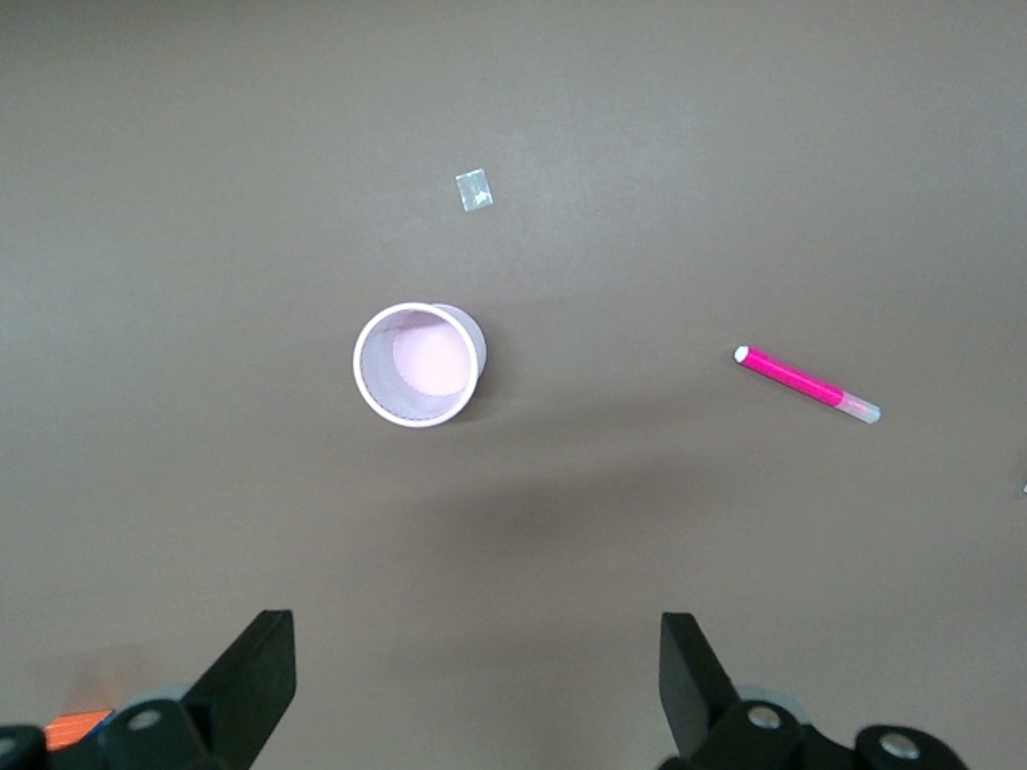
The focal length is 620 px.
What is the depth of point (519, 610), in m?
0.580
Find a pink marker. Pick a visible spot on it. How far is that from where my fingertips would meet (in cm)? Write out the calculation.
Where the fingertips would meet: at (479, 627), depth ≈ 16.4 cm
Pink marker: at (755, 360), depth ≈ 51.9 cm
Ahead = object depth − fingertip depth = 51.9 − 16.4 = 35.5 cm
Right of the fingertips ≈ 20.8 cm
Down from the fingertips ≈ -8.9 cm
Total distance = √(ahead² + right² + down²) = √(35.5² + 20.8² + (-8.9)²) = 42.1 cm
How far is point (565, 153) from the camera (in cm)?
50.6
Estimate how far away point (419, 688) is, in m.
0.601
